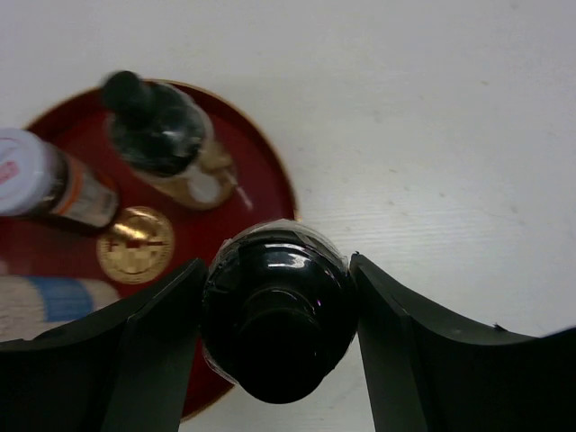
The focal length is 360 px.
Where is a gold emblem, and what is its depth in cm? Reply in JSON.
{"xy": [136, 246], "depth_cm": 31.7}
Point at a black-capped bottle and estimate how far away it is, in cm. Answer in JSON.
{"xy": [163, 135], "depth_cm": 21.0}
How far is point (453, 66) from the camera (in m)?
0.333
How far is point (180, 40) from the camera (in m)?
0.362
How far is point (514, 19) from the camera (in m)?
0.338
